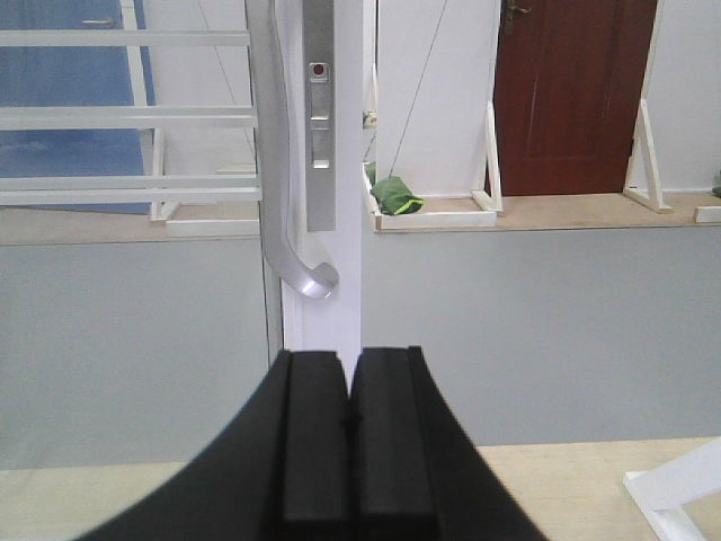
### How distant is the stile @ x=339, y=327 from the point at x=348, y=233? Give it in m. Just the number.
0.099

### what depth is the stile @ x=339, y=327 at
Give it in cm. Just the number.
56.3

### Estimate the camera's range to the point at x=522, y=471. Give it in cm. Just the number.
130.2

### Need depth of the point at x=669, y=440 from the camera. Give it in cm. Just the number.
139.9

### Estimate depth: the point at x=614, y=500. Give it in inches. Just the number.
47.8

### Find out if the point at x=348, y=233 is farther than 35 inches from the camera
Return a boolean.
False

